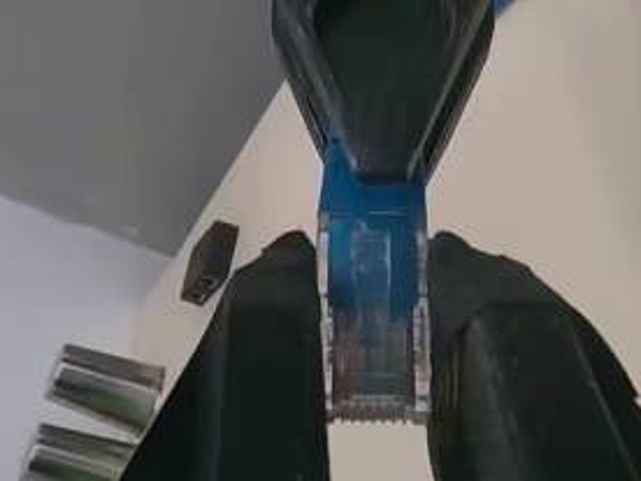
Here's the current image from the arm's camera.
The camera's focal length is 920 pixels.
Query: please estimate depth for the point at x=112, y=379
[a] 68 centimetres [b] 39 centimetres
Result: a
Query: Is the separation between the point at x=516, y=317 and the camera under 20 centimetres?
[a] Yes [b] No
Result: a
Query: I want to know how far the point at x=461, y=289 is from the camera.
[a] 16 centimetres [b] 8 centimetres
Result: b
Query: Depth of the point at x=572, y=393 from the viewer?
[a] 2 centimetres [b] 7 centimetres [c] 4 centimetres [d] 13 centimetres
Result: b
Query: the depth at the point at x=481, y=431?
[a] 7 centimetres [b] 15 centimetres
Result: a
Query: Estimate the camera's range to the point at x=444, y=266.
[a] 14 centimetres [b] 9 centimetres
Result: b
